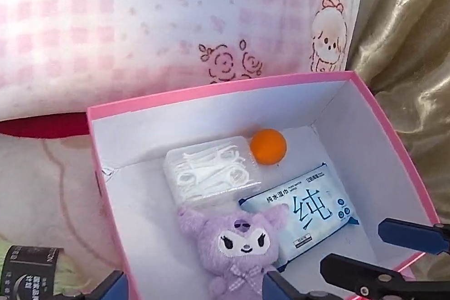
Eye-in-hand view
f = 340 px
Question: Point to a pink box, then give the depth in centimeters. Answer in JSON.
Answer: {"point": [408, 166], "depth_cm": 29}

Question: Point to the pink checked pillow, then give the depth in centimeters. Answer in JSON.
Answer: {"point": [99, 19], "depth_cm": 27}

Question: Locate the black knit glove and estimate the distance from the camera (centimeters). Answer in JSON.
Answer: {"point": null, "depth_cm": null}

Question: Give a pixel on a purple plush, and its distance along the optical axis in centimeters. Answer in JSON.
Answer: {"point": [241, 259], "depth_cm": 29}

